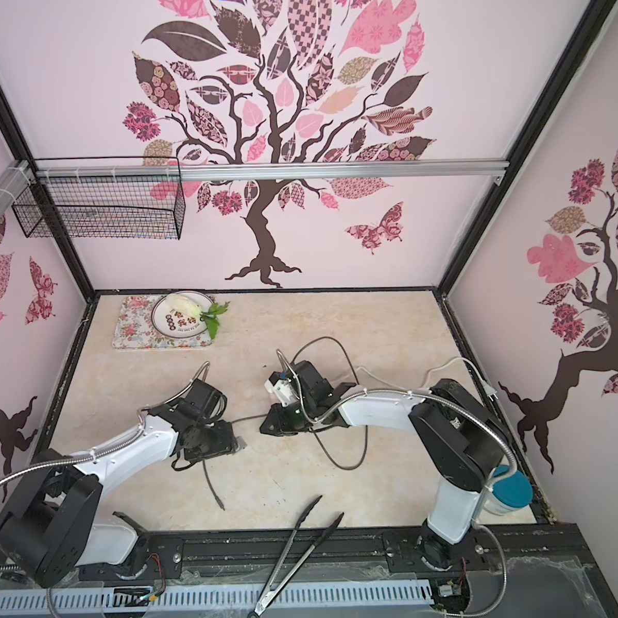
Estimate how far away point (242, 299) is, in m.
1.223
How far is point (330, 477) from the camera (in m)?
0.856
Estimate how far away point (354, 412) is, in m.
0.654
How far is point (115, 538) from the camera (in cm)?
58.7
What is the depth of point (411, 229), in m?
1.140
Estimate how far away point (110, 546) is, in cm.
58.0
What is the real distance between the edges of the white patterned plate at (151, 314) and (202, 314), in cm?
16.0
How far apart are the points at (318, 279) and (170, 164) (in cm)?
58.8
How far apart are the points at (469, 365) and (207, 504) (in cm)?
79.4
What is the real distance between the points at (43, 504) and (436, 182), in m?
1.120
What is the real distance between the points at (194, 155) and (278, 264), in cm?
42.8
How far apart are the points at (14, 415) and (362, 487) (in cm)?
83.0
